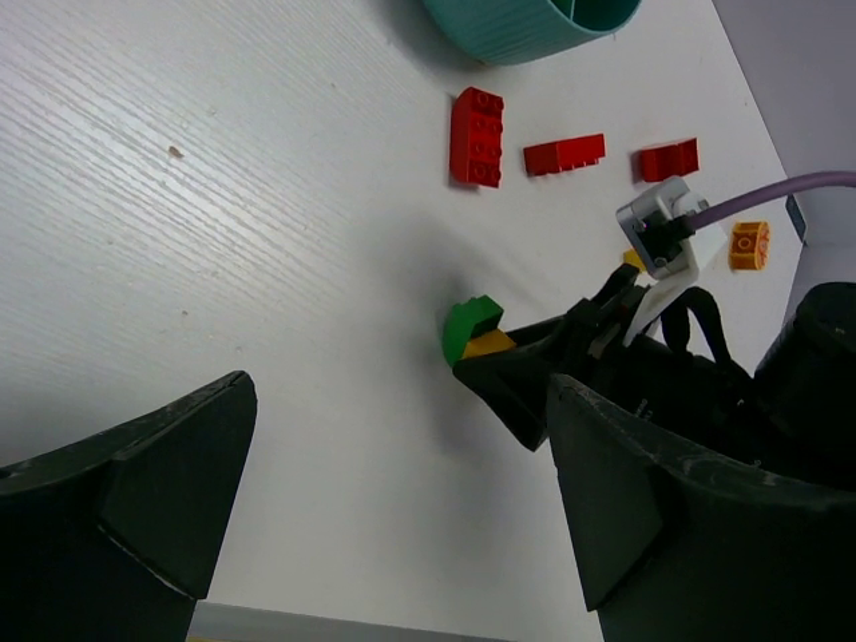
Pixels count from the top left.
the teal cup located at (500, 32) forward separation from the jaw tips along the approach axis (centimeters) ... 24.9
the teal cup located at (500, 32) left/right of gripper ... right
